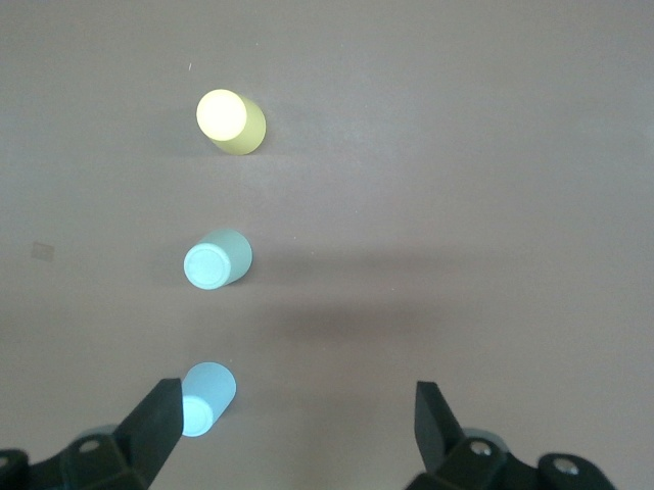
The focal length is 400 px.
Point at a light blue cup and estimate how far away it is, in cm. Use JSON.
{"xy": [206, 399], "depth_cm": 49.8}
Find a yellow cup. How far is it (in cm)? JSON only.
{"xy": [230, 121], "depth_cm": 44.4}
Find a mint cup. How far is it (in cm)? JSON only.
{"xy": [217, 260], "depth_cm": 46.4}
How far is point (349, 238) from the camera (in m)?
0.545
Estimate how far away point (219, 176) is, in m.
0.533
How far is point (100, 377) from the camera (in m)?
0.576
